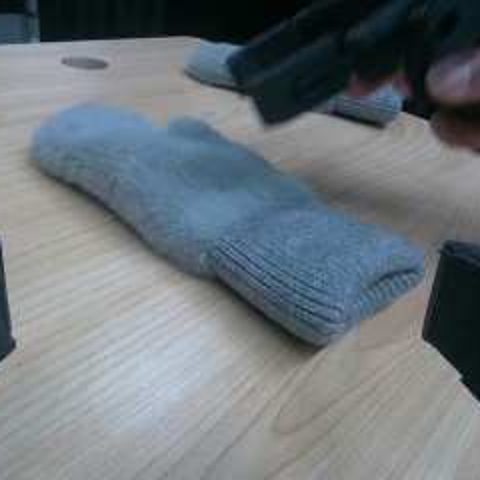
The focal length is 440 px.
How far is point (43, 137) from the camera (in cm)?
25.6
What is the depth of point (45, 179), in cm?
25.7
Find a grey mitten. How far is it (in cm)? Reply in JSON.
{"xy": [231, 219], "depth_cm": 20.3}
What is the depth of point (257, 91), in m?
0.185
